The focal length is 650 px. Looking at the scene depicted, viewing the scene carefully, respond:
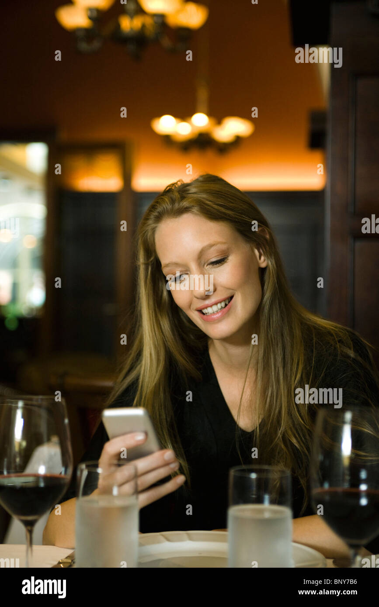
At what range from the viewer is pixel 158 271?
1.67 metres

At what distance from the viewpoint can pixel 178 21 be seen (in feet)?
14.3

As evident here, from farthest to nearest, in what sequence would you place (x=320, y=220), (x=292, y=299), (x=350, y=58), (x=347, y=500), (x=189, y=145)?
1. (x=320, y=220)
2. (x=189, y=145)
3. (x=350, y=58)
4. (x=292, y=299)
5. (x=347, y=500)

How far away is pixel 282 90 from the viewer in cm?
656

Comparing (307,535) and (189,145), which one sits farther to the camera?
(189,145)

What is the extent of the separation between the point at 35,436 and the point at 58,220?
6.37m

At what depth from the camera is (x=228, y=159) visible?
6875 mm

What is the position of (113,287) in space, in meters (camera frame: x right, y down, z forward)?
(-0.80, -0.17, 6.89)

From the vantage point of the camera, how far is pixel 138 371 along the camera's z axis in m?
1.56

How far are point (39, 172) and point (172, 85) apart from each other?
6.79 feet

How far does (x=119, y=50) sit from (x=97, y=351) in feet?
10.4

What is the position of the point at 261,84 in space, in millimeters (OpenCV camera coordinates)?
(727, -2215, 6566)

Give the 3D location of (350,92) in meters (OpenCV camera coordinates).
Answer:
(0.58, -0.77, 2.36)

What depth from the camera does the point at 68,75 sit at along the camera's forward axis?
6.94 metres

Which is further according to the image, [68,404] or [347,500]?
[68,404]

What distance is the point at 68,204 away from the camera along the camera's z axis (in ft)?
22.9

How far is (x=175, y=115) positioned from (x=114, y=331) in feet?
7.65

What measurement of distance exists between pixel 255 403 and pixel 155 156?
5768 mm

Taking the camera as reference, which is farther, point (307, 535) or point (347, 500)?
point (307, 535)

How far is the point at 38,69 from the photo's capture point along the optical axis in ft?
22.8

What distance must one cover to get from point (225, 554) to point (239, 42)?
21.2 ft

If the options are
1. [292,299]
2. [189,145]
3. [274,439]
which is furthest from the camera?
[189,145]

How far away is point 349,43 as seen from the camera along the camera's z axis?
93.0 inches
